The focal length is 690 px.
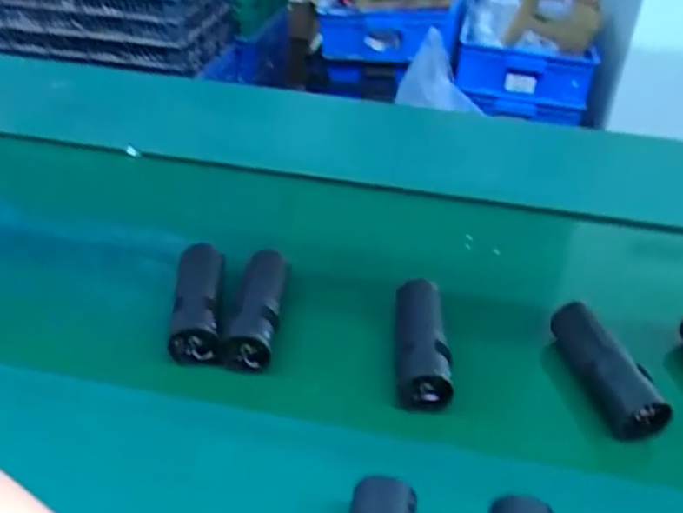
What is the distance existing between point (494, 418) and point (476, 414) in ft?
0.066

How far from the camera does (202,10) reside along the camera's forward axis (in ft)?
6.524

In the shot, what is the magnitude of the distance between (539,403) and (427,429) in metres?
0.145

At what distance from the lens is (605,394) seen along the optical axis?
0.752 meters

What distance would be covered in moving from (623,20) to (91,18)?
1.626 meters

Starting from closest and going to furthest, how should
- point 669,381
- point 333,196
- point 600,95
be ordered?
point 669,381
point 333,196
point 600,95

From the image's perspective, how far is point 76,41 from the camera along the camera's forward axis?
71.54 inches

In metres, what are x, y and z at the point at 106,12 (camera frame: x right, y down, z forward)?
(-0.610, -0.633, 1.795)

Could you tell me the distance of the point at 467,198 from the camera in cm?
111.1

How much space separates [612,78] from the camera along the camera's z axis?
2.283m

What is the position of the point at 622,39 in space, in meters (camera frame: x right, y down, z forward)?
(0.905, -0.698, 2.225)

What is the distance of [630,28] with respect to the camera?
2.216 m

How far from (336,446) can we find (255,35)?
219.9 cm

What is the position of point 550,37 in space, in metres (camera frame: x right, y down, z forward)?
(0.688, -0.720, 2.277)

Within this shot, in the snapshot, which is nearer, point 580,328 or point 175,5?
point 580,328

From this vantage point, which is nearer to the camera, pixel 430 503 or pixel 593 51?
pixel 430 503

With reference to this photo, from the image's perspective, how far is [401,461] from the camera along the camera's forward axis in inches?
25.84

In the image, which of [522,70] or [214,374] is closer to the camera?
[214,374]

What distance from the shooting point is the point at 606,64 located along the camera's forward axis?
2.291 m

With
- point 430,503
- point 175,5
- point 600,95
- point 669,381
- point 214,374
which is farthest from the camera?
point 600,95

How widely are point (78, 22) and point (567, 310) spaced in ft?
5.052

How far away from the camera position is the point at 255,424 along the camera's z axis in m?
0.670

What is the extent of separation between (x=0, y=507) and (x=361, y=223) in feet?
2.998
